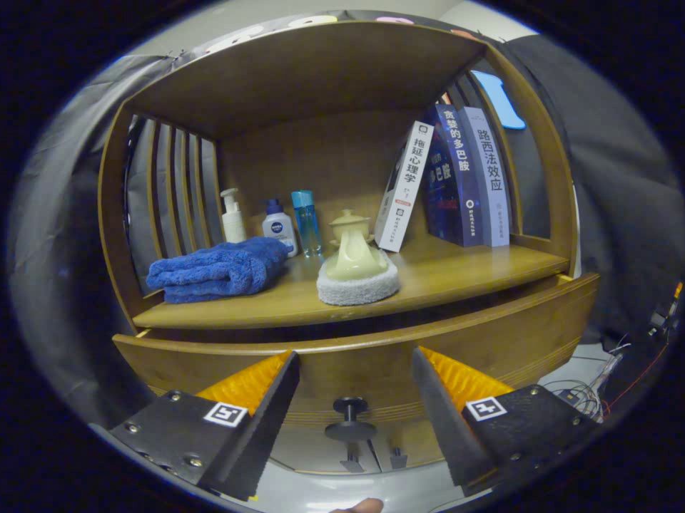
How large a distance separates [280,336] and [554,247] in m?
0.32

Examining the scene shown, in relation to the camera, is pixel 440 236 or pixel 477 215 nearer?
pixel 477 215

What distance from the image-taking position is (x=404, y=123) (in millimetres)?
465

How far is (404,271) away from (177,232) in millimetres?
363

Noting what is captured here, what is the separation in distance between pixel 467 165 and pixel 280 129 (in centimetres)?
43.6

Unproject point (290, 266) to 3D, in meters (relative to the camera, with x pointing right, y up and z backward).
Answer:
(-0.085, -0.019, -0.379)

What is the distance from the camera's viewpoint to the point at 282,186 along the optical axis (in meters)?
0.51

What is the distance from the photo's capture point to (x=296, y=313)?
18.5 centimetres

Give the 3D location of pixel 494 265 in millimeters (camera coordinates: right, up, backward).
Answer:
(161, -9, -212)

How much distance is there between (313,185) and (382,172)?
15.8 cm

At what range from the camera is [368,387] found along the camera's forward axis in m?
0.14

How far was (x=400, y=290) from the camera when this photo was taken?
7.88 inches

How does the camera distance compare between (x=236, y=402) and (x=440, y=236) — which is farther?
(x=440, y=236)

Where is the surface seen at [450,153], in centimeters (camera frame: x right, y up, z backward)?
(15.4, 17.5, -28.4)

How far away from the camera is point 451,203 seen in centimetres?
32.9

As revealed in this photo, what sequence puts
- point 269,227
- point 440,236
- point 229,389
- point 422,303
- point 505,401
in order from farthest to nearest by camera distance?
point 269,227 > point 440,236 > point 422,303 > point 229,389 > point 505,401

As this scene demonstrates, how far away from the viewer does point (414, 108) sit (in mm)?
448

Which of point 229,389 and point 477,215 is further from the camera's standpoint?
point 477,215

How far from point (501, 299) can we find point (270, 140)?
22.70 inches

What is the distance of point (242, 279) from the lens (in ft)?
0.77

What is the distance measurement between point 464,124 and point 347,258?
29.9cm

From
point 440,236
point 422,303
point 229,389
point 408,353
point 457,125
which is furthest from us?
point 440,236

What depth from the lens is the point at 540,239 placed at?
21.7cm
